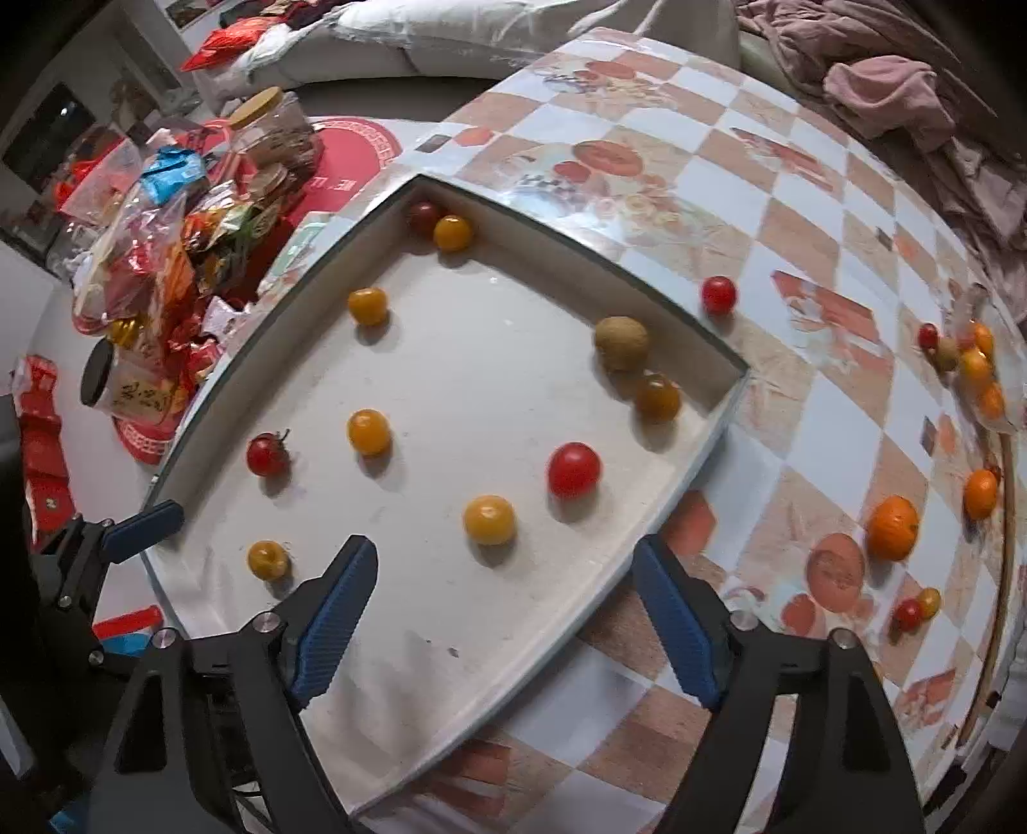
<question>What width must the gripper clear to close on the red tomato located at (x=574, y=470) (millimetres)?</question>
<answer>~22mm.</answer>
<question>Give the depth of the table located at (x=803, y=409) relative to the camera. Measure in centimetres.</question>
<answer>~16.8cm.</answer>
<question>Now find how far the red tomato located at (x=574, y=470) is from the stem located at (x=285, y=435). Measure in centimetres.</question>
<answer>~15.3cm.</answer>
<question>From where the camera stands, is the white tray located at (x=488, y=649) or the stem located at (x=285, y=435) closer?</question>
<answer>The white tray.</answer>
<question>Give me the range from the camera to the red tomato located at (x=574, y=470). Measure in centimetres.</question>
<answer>~15.4cm.</answer>
